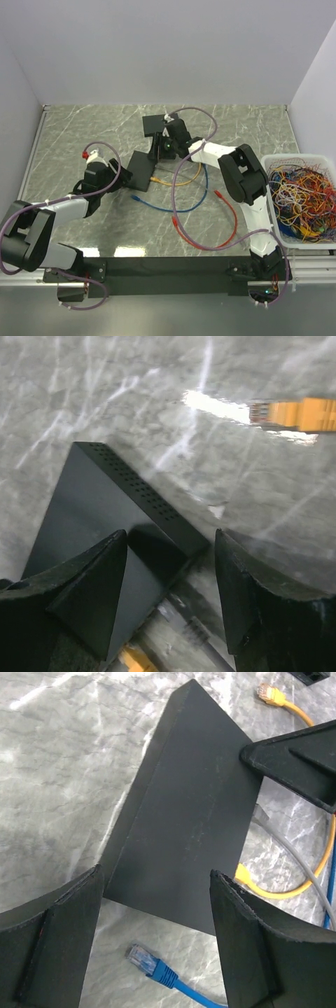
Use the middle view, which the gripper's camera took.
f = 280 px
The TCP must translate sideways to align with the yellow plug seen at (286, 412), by five centimetres right.
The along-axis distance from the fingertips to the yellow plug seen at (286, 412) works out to two centimetres.
